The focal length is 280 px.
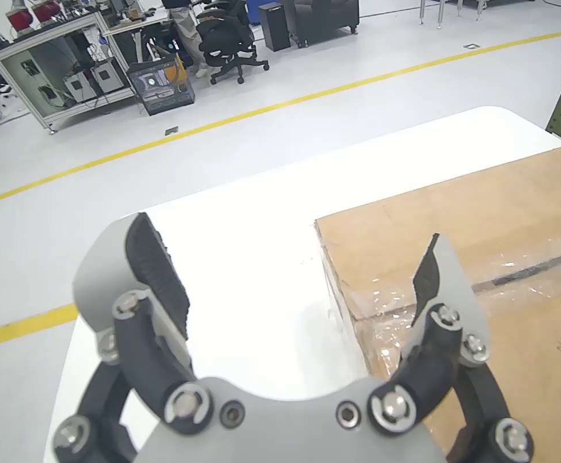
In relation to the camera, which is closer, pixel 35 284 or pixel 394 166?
pixel 394 166

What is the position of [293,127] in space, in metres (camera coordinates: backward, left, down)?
(-1.945, -0.091, -0.749)

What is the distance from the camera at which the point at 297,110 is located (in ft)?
6.87

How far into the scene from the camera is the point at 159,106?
2581mm

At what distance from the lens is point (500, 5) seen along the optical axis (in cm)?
289.3

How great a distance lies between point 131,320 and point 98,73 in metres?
3.51

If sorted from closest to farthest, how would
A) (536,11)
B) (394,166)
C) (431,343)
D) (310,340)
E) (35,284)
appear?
(431,343)
(310,340)
(394,166)
(35,284)
(536,11)

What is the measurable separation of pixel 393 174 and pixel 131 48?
3.05 metres

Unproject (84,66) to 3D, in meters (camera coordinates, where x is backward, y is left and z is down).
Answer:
(-2.685, 1.997, -1.681)

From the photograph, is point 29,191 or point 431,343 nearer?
point 431,343

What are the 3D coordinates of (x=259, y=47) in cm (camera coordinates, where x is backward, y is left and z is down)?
(-334.1, 27.2, -233.4)

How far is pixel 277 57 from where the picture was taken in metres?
2.98

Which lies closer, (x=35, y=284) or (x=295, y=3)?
(x=35, y=284)

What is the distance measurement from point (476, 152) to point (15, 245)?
8.041 ft

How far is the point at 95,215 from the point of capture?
5.777 feet

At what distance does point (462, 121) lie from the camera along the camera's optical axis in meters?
0.60

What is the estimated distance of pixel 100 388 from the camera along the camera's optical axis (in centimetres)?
7.9

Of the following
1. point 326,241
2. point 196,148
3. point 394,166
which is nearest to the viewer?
point 326,241

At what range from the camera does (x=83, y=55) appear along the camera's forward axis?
2.81 meters

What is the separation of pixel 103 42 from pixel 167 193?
2.14m

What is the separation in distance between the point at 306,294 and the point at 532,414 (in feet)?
0.95

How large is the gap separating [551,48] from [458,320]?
3.42 m

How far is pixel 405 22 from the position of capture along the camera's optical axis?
3.00m
